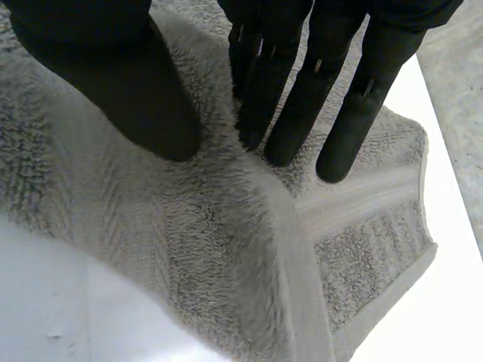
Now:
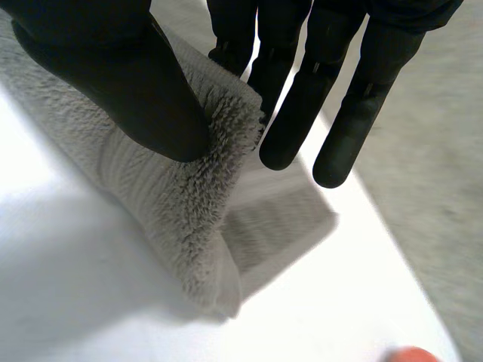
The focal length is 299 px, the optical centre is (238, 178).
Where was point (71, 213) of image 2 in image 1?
[24, 243]
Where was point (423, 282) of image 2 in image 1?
out of view
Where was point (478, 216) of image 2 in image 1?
out of view
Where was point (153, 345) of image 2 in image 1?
out of view
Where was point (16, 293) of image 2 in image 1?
out of view
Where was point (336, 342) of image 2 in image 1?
out of view
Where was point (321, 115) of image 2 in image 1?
[433, 113]
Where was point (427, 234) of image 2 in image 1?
out of view
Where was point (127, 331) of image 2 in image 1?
out of view
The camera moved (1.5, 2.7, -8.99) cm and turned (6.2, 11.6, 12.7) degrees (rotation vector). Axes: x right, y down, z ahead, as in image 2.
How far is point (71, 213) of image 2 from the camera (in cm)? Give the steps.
Same point in image 1: (24, 243)
Lens distortion: small
Without the rotation = (24, 243) rotated by (-6.2, -11.6, -12.7) degrees = (-67, 359)
Shift in y = 359 - 213 = 146 px
Pixels from centre = 359 - 178 = 181 px
Depth = (focal length · move down - pixels from centre · move ahead) / shift = (299 · 2.7 - 181 · (-8.99)) / 146 = (807.3 - (-1627.19)) / 146 = 2434.49 / 146 = 16.7 cm
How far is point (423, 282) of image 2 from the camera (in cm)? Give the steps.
Same point in image 1: out of view, so can't triangulate
Depth by eye ≈ 55.8 cm
